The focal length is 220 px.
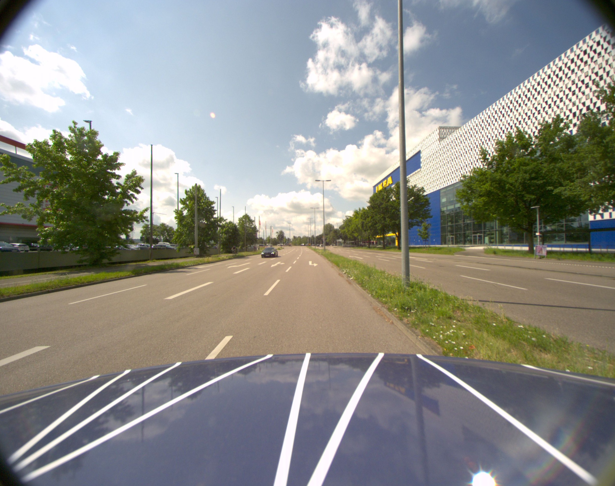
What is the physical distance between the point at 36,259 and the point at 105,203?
267 inches

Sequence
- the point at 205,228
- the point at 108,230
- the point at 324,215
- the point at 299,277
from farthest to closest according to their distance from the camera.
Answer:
the point at 324,215, the point at 205,228, the point at 108,230, the point at 299,277

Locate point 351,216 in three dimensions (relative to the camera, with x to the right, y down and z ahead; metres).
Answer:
(16.03, -10.81, 79.95)

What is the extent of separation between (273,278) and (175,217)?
82.0ft

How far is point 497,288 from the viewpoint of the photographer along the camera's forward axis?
25.4ft

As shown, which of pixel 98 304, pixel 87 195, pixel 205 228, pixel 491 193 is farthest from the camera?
pixel 205 228

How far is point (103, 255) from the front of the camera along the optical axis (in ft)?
51.7

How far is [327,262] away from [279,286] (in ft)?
35.8

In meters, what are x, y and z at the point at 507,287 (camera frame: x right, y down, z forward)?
(7.57, 1.58, 8.21)

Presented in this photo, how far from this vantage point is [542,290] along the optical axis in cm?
766

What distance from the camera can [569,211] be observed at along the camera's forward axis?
954 inches

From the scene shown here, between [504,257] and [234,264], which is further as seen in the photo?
[504,257]

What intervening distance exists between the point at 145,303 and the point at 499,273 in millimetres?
16964

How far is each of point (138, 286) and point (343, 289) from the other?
9.17 metres

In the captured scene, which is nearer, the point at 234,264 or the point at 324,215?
the point at 234,264

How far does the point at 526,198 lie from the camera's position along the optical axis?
70.1 feet

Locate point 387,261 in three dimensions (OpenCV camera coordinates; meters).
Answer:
(6.94, 1.44, 19.13)

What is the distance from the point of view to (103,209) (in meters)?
14.5

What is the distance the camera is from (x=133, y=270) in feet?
48.2

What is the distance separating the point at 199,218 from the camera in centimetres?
3056

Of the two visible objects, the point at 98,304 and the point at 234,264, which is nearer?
the point at 98,304

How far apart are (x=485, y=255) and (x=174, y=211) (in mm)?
38160

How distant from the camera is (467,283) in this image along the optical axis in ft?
28.2
